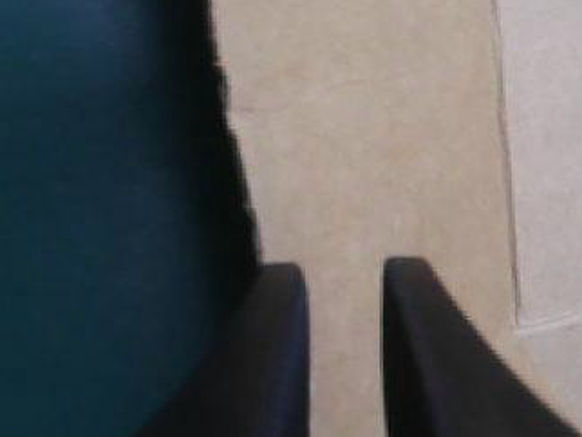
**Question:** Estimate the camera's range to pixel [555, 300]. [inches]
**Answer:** 10 inches

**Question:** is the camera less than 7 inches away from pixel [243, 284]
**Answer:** no

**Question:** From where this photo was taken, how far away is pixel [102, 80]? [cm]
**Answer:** 21 centimeters

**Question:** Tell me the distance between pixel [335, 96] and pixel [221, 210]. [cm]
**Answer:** 4 centimeters

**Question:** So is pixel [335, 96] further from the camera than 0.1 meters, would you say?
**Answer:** yes

